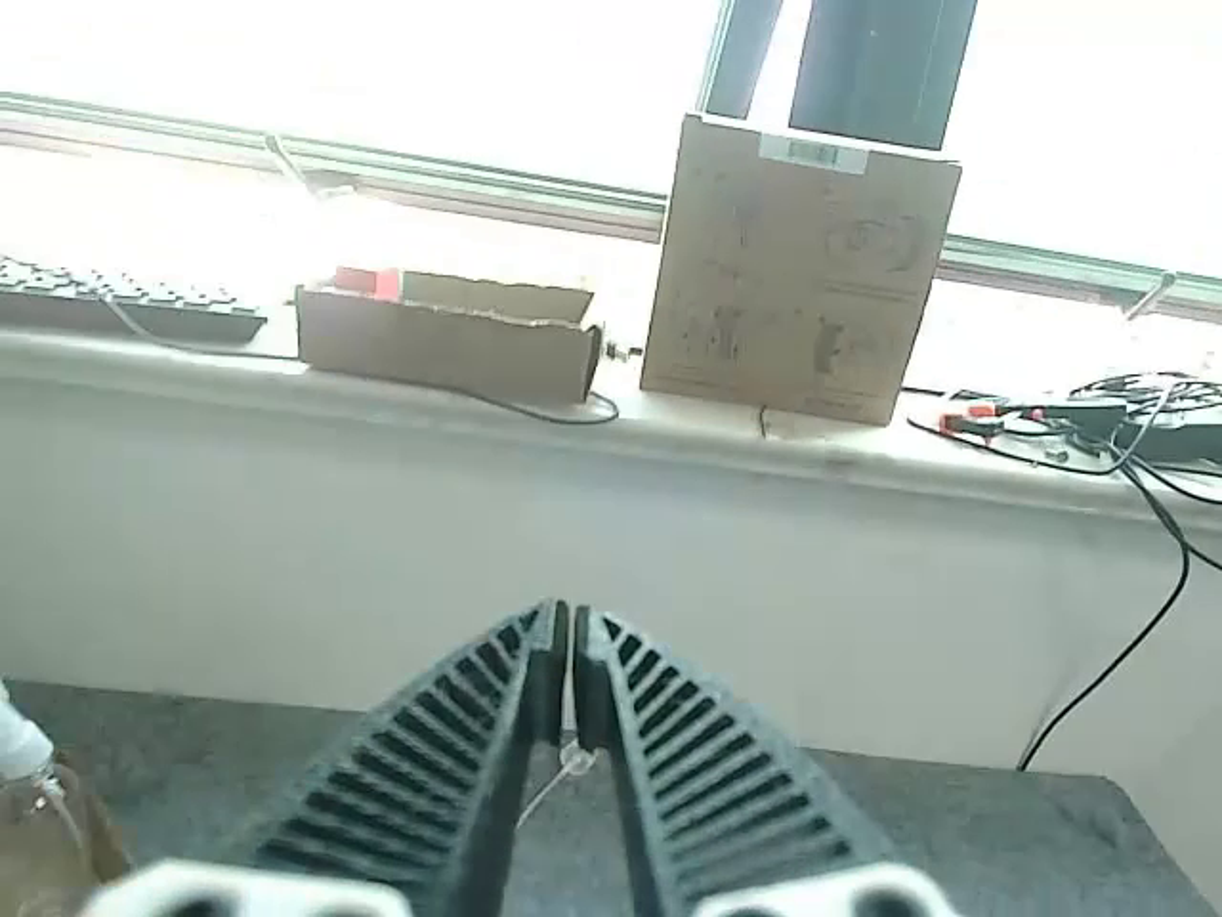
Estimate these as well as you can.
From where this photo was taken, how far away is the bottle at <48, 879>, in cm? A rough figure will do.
Somewhere near 47 centimetres.

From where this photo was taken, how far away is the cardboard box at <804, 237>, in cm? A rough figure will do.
Somewhere near 52 centimetres.

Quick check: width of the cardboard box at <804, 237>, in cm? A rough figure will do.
17 centimetres wide.

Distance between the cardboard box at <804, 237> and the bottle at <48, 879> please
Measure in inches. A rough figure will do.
That's roughly 22 inches.

